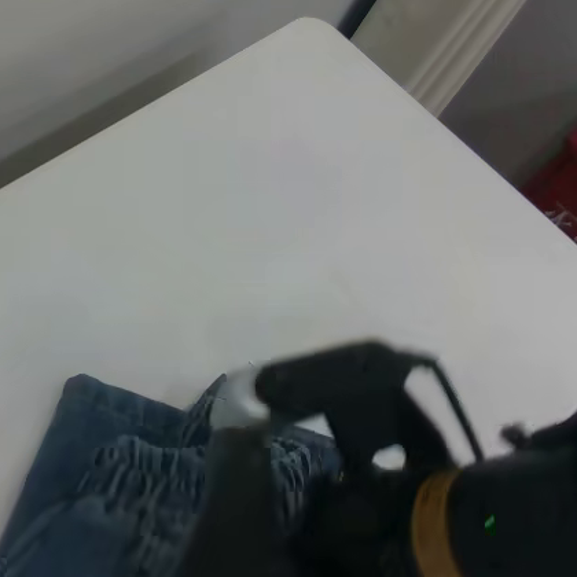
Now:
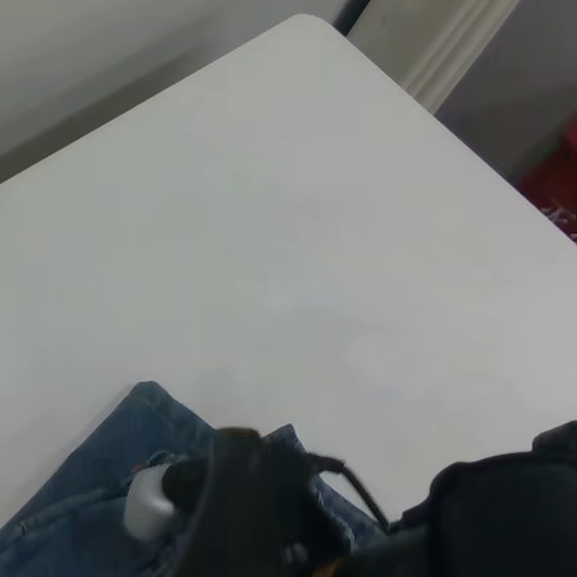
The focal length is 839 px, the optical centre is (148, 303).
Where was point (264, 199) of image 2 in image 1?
[268, 201]
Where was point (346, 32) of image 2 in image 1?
[350, 35]
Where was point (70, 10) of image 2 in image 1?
[76, 12]
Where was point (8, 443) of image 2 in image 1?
[13, 442]
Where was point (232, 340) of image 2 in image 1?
[236, 341]
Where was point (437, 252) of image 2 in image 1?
[441, 254]
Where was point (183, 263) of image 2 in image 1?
[187, 264]
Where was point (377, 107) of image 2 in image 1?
[381, 110]
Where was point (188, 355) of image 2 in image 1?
[192, 356]
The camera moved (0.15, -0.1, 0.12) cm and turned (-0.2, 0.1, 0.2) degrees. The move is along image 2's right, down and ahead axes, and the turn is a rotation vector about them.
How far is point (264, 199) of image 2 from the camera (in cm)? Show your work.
In image 1: (268, 201)
Lens distortion: small
With the camera's turn undone = (268, 201) rotated by (0.2, -0.1, -0.2) degrees = (266, 198)
Shift in x = 266 - 264 = 2 px, too small to triangulate
Depth ≈ 65.2 cm
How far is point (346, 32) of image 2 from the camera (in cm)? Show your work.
In image 1: (350, 35)
Lens distortion: small
With the camera's turn undone = (350, 35) rotated by (0.2, -0.1, -0.2) degrees = (348, 31)
Shift in x = 348 - 346 = 2 px, too small to triangulate
Depth ≈ 114.6 cm
